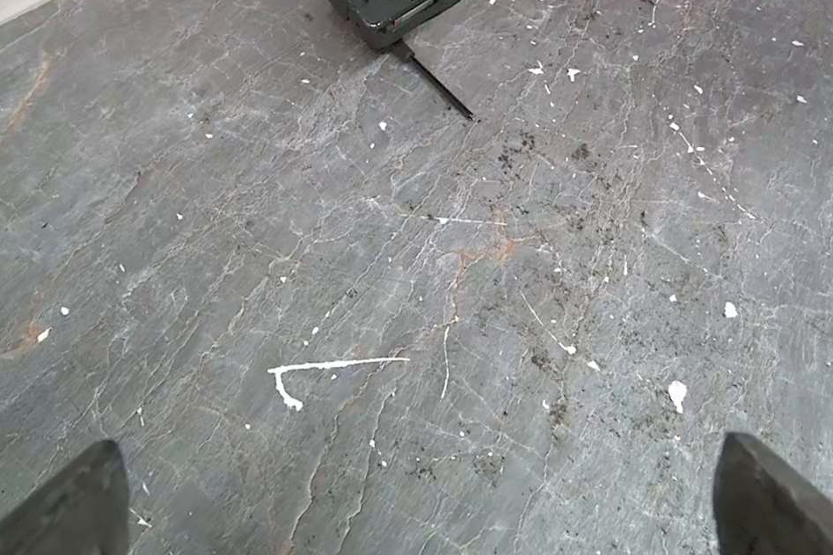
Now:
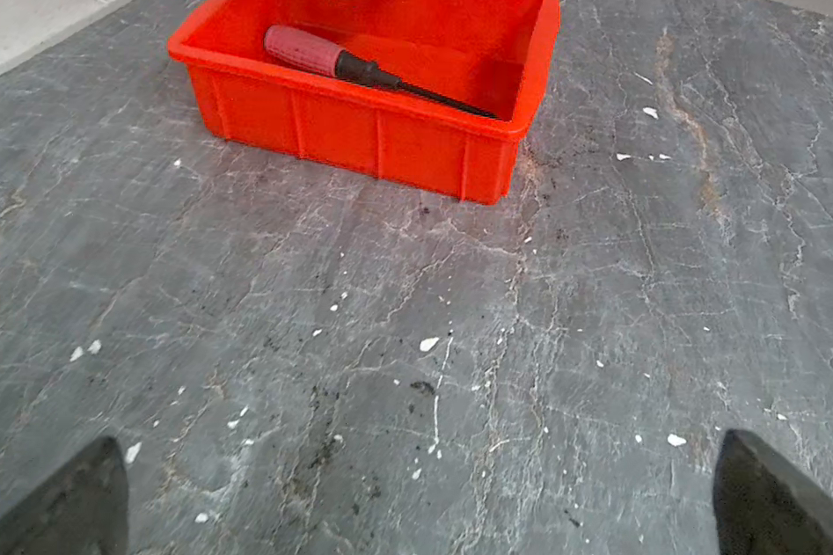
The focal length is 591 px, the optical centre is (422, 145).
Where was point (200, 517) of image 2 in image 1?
[527, 29]
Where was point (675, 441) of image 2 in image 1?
[797, 44]
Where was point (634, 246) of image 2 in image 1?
out of view
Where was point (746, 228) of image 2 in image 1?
out of view
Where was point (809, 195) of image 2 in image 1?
out of view
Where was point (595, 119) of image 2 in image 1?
out of view
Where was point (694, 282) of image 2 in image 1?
out of view
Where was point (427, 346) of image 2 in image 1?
out of view
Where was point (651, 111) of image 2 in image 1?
out of view
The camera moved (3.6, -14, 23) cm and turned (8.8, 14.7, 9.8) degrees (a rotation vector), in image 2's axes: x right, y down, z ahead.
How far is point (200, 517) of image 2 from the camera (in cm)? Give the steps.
Same point in image 1: (527, 29)
Lens distortion: small, but non-square pixels can throw off triangulation
Depth by eye ≈ 21.5 cm
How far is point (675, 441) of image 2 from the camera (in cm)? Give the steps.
Same point in image 1: (797, 44)
Lens distortion: small, but non-square pixels can throw off triangulation
Depth by eye ≈ 23.4 cm
